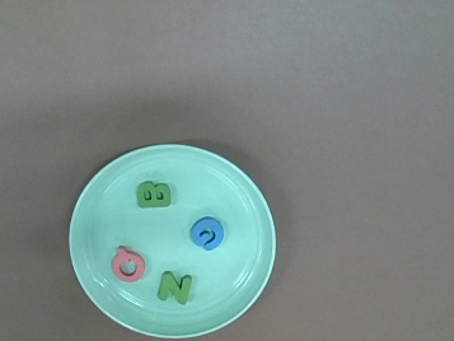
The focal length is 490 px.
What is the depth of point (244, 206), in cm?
48.0
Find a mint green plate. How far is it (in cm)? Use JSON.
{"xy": [120, 211], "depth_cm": 48.5}
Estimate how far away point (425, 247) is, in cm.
49.7
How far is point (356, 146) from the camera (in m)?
0.47
